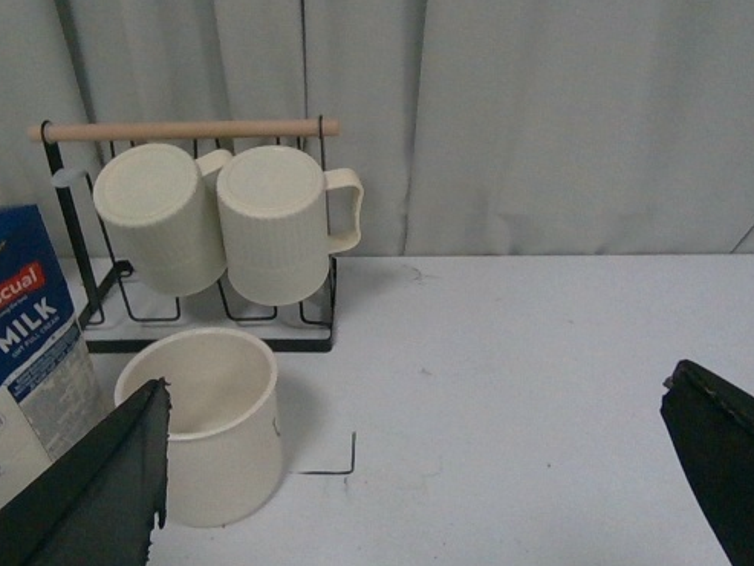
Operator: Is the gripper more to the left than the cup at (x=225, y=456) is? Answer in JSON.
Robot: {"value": false}
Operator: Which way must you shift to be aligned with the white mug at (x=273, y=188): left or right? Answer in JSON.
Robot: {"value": "left"}
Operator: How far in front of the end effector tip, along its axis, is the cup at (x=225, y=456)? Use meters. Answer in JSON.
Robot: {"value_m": 0.156}
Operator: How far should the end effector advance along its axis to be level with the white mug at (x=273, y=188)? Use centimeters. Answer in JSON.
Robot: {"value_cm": 30.5}
